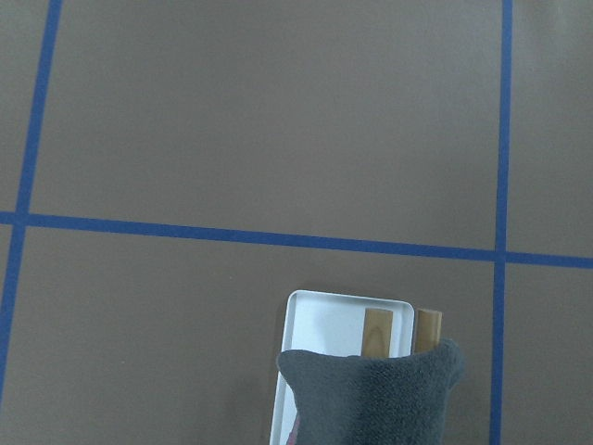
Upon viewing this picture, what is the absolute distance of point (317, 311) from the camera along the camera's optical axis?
1.171ft

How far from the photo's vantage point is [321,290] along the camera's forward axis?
0.360 m

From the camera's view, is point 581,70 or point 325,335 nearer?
point 325,335

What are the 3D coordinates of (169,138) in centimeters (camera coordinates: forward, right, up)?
(35.7, -10.6, 7.1)

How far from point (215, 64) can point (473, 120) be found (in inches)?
9.21

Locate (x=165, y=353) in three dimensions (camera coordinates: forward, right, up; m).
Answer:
(0.342, -0.104, -0.102)

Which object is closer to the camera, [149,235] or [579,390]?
[149,235]

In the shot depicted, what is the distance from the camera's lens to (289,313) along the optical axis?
354 millimetres

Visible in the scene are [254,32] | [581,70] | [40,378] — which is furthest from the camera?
[581,70]

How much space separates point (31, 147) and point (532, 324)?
0.447 m

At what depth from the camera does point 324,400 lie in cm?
21.2

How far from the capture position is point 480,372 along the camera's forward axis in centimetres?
36.9

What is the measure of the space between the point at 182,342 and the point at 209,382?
0.127ft

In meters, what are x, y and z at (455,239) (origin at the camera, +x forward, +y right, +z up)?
(0.377, 0.139, -0.013)

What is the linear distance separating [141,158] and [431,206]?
24.9 centimetres

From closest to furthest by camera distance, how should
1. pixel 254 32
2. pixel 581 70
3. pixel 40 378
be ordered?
pixel 40 378 < pixel 254 32 < pixel 581 70

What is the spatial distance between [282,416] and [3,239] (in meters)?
0.260

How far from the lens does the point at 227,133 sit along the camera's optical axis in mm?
362

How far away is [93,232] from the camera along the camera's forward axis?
34.4 centimetres

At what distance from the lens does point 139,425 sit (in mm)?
335

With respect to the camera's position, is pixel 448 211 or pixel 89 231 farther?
pixel 448 211

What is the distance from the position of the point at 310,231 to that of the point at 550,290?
22.2 centimetres

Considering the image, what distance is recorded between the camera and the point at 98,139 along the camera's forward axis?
0.350 m
